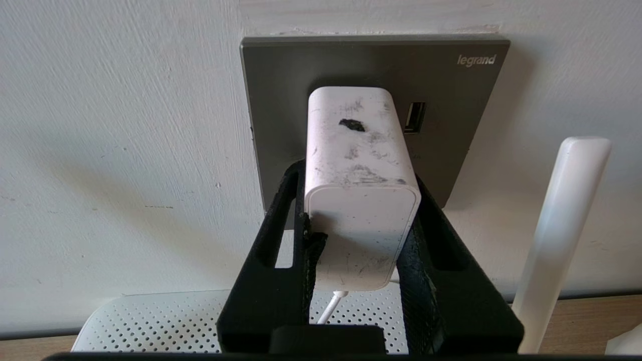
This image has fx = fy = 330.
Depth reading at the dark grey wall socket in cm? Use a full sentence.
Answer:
The depth of the dark grey wall socket is 11.2 cm.
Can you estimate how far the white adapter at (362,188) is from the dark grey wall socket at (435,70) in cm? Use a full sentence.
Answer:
Going straight from the dark grey wall socket at (435,70) to the white adapter at (362,188) covers 5.7 cm.
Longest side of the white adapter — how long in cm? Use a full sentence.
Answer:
The length of the white adapter is about 7.1 cm.
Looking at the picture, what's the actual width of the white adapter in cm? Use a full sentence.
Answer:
The white adapter is roughly 3.0 cm across.
